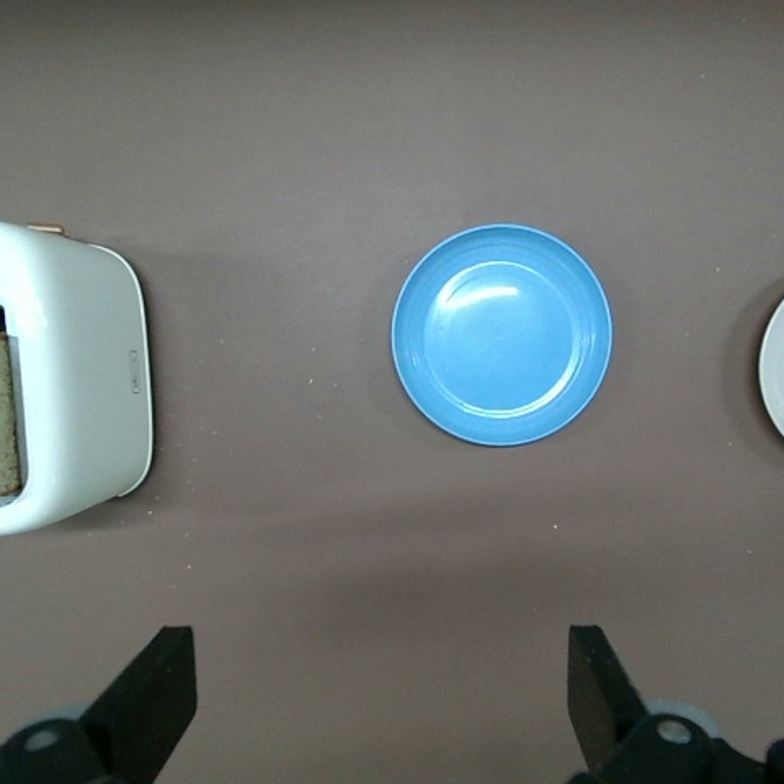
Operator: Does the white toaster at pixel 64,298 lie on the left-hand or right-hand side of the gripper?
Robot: left
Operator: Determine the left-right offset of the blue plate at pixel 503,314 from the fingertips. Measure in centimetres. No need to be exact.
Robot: 8 centimetres to the right
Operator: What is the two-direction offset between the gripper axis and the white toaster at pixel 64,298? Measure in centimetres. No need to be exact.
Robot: 25 centimetres to the left, then 11 centimetres up
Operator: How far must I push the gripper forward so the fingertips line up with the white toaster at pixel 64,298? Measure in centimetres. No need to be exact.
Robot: roughly 30 centimetres
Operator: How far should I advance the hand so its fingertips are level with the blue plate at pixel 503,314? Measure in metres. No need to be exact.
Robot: roughly 0.43 metres
